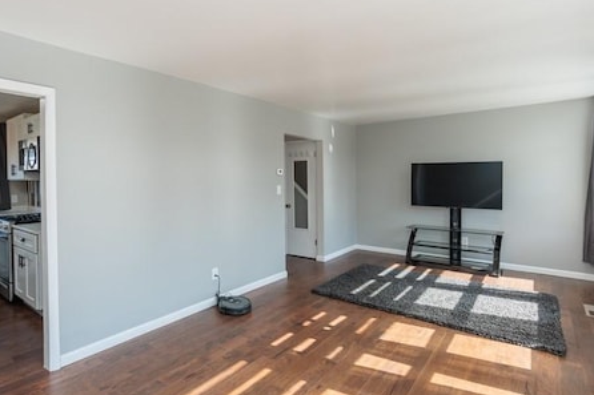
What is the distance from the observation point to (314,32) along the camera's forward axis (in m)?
2.55

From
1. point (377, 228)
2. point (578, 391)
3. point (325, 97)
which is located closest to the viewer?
point (578, 391)

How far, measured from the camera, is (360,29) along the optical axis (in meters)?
2.55

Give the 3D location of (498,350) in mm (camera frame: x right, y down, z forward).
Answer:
(1625, 1250, 3254)

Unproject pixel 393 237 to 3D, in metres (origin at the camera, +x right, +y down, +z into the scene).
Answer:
(1.68, 0.70, 6.82)

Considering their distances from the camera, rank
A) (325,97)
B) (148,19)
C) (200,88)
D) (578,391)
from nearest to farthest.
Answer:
(148,19)
(578,391)
(200,88)
(325,97)

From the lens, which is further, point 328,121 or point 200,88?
point 328,121

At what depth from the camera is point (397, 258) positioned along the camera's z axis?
21.4 feet

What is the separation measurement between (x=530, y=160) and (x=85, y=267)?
5901 mm

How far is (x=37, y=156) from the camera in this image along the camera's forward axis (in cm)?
400

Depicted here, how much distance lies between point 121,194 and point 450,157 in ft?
16.9

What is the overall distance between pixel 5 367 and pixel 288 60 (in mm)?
3326

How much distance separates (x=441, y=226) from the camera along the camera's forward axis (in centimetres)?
635

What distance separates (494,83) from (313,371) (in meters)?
3.58

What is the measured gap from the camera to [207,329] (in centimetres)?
341

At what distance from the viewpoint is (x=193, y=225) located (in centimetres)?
374

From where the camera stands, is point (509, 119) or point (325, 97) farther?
point (509, 119)

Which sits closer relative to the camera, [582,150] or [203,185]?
[203,185]

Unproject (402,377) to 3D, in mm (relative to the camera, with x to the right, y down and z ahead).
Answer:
(731, 1277, 2748)

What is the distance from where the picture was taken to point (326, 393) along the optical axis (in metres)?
2.49

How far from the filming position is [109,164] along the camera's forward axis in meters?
2.90

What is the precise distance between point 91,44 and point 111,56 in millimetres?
266

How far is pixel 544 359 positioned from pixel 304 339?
184 cm
